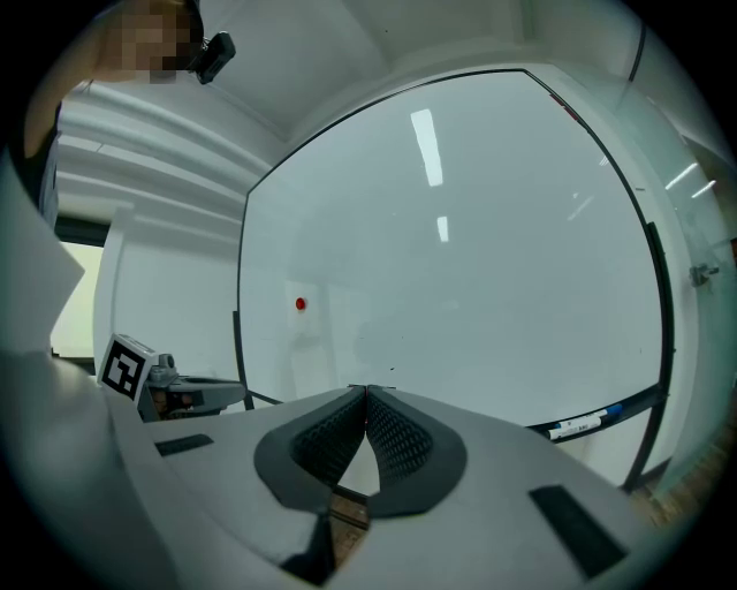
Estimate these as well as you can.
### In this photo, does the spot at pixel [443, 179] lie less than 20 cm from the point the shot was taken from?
no

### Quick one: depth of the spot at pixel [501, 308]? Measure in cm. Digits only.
23

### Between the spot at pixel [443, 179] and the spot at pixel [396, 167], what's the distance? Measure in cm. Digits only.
11

